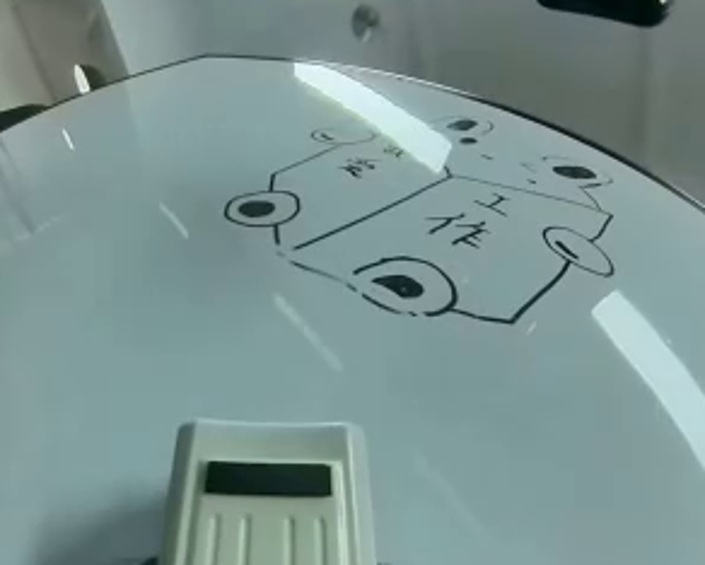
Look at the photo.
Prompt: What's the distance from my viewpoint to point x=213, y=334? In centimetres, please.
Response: 16 cm

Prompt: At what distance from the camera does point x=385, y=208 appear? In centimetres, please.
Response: 25 cm

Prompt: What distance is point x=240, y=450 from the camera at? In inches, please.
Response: 3 in

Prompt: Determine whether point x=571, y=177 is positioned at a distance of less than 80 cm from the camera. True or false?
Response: True

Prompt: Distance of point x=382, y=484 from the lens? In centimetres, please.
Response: 11 cm

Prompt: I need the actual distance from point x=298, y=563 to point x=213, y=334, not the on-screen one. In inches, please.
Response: 5 in

